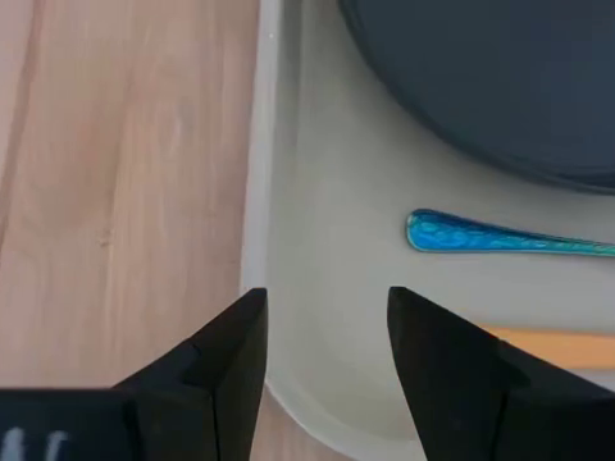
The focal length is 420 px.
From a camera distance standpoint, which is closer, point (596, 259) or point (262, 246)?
point (262, 246)

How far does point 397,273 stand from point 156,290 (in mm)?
107

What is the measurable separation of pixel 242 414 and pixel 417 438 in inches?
4.80

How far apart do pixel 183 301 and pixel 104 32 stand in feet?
0.48

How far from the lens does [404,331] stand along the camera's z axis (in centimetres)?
9.3

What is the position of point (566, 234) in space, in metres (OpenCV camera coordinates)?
(0.124, 0.002, 0.203)

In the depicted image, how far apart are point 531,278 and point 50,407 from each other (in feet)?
0.67

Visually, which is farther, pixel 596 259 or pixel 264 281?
pixel 596 259

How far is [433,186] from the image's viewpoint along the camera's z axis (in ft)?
0.66

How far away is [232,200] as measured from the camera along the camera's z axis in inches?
7.50

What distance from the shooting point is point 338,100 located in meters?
0.21

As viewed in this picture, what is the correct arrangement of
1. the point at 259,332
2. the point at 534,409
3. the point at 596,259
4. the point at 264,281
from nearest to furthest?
the point at 534,409
the point at 259,332
the point at 264,281
the point at 596,259

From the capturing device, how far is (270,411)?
0.17m

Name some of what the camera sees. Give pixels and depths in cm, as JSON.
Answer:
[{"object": "blue fork", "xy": [541, 241], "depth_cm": 19.9}, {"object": "orange-handled spoon", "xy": [578, 348], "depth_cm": 18.3}]

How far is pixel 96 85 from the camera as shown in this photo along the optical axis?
0.20 metres

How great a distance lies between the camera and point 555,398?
5.3cm

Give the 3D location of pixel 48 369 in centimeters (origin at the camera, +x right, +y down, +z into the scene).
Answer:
(-10.7, 5.7, 16.3)

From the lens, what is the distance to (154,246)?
181mm
